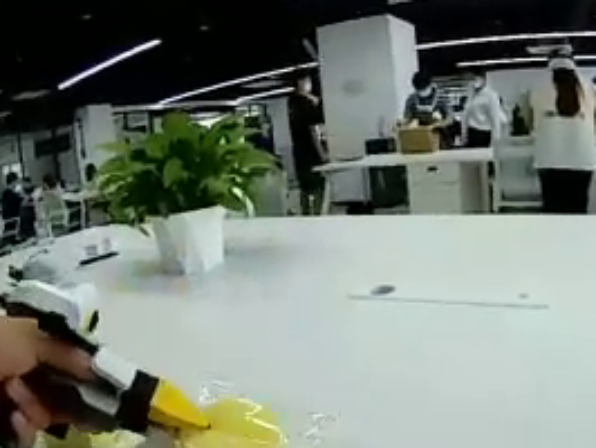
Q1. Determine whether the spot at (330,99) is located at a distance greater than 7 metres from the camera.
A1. no

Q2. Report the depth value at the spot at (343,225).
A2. 133.1 centimetres

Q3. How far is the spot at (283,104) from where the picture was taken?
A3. 598.2 centimetres

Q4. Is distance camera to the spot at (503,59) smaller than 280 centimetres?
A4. no

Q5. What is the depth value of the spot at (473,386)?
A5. 40.4 centimetres

